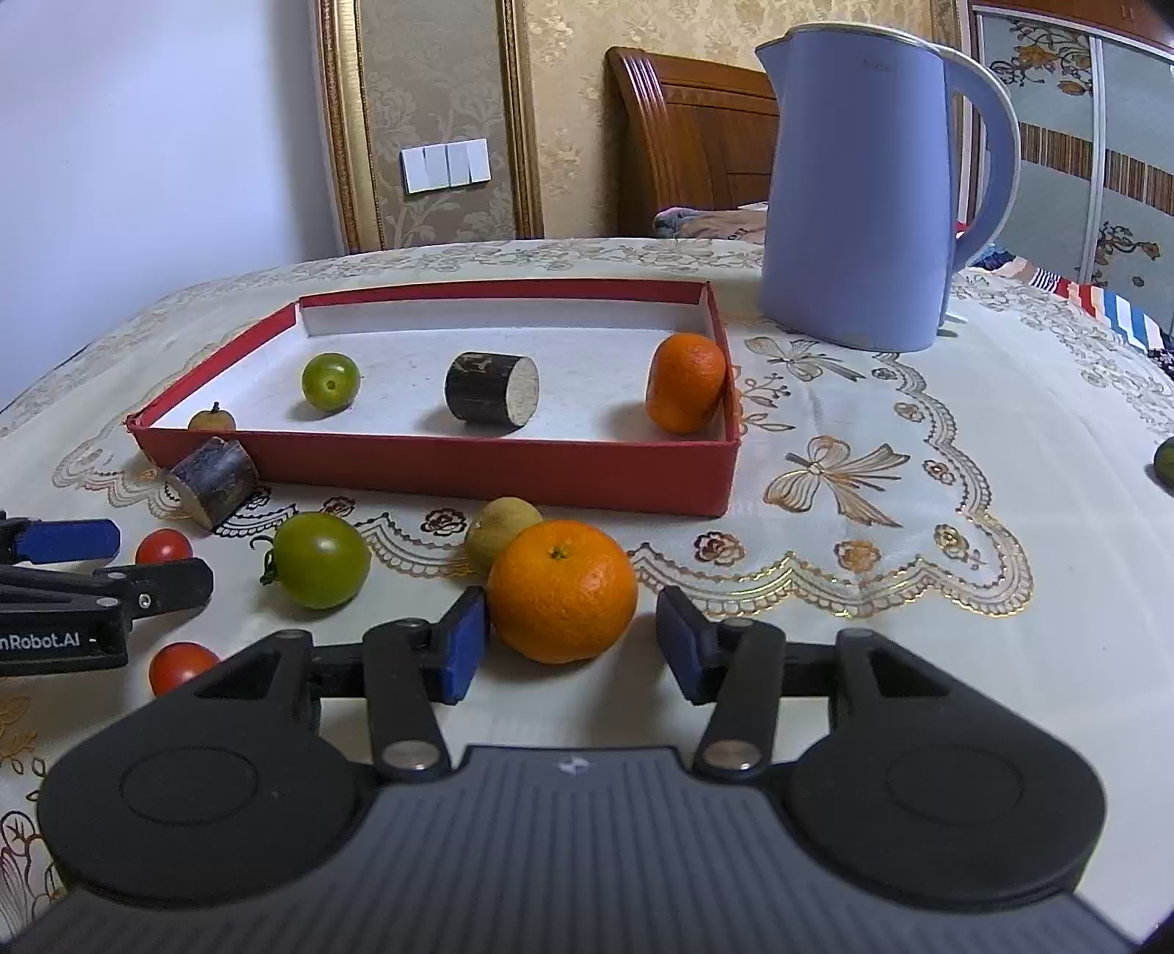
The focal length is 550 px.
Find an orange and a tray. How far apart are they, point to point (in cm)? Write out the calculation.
Orange: at (560, 588), depth ≈ 12.8 cm
Tray: at (588, 448), depth ≈ 19.4 cm
Gap across the image ≈ 3.6 cm
Depth gap = 19.4 - 12.8 = 6.6 cm
Total distance = √(gap across the image² + depth gap²) = √(3.6² + 6.6²) = 7.5 cm
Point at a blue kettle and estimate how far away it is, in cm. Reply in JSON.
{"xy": [862, 256], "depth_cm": 31.2}
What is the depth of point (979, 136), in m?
2.146
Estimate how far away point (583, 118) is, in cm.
106.7
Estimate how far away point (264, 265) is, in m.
0.907
